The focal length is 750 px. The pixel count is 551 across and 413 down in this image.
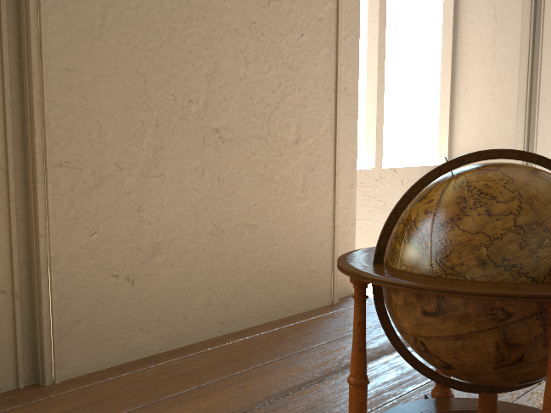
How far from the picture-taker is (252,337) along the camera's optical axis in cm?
565

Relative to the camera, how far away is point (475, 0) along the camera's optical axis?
1045 cm

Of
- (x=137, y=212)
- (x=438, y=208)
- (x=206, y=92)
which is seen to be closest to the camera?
(x=438, y=208)

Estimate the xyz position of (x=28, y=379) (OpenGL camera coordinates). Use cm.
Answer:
(-151, -106, -447)

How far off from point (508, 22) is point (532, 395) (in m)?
6.91

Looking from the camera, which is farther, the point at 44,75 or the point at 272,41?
the point at 272,41

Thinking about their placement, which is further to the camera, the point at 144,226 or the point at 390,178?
the point at 390,178

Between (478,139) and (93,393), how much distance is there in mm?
7545

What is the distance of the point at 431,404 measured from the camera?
357cm

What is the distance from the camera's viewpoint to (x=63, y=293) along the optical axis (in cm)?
454

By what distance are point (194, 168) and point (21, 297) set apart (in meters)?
1.59

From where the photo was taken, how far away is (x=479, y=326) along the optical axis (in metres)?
2.75

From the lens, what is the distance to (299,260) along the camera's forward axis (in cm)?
645

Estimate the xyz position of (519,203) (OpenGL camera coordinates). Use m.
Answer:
(0.88, 0.01, -2.79)

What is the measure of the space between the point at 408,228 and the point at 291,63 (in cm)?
349

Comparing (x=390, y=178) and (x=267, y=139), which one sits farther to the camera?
(x=390, y=178)

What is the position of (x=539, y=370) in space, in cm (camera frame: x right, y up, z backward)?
(98, -61, -284)

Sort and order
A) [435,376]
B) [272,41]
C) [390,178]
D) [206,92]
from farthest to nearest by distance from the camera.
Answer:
[390,178], [272,41], [206,92], [435,376]

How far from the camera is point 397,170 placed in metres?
9.67

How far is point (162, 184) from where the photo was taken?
16.9 feet

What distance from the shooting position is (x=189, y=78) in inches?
209

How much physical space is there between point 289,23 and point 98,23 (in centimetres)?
194

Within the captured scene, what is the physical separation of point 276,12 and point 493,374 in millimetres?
3904
